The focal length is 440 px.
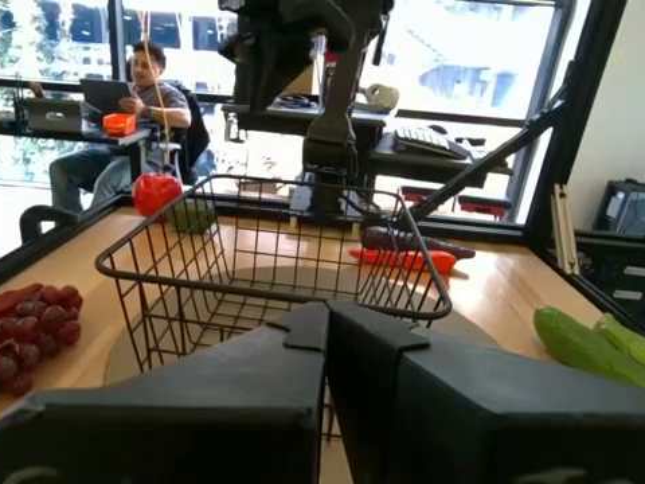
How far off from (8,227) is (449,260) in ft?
10.51

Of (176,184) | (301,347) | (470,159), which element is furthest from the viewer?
(470,159)

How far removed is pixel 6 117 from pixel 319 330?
253.8 cm

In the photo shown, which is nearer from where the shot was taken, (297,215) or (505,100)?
(297,215)

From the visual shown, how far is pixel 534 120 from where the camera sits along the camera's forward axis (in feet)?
2.39

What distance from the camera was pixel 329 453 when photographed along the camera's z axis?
30.0 centimetres

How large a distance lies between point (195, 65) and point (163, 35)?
262 millimetres

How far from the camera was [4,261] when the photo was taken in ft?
1.57

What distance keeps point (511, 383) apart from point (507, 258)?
2.347 feet

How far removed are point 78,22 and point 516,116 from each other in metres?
2.96

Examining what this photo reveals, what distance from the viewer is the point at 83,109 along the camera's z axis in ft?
6.43

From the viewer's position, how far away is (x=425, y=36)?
2.81 m

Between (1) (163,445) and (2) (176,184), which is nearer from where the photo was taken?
(1) (163,445)

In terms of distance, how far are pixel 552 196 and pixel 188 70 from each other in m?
2.62

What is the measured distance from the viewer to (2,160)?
299.3cm

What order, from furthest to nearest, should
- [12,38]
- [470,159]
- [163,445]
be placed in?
1. [12,38]
2. [470,159]
3. [163,445]

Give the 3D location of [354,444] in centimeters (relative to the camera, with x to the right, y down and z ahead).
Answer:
(0.6, 3.8, 8.1)

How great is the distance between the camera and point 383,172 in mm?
1305

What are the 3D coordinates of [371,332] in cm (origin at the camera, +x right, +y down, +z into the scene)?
(0.8, 1.5, 7.0)

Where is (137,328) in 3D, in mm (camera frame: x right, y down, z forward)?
(-181, 85, 410)

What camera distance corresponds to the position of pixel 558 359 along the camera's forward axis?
0.44m

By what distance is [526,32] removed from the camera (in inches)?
113.81

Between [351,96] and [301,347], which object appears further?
[351,96]
